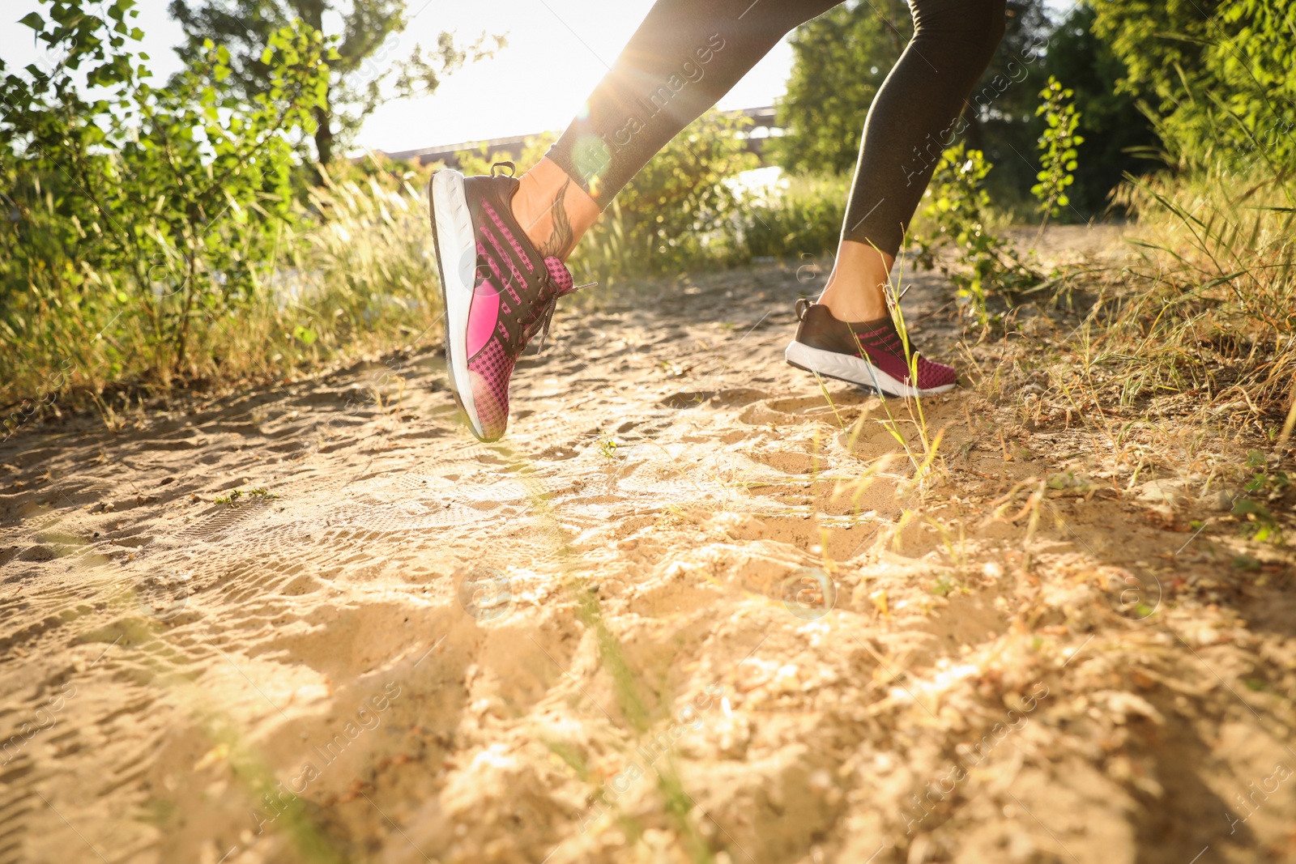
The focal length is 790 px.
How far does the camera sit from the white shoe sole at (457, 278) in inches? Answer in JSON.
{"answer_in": 30}
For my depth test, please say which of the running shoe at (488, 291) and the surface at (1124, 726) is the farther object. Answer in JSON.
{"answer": "running shoe at (488, 291)"}
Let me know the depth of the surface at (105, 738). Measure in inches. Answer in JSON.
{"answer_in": 18}
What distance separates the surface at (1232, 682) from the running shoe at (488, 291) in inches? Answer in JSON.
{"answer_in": 25}
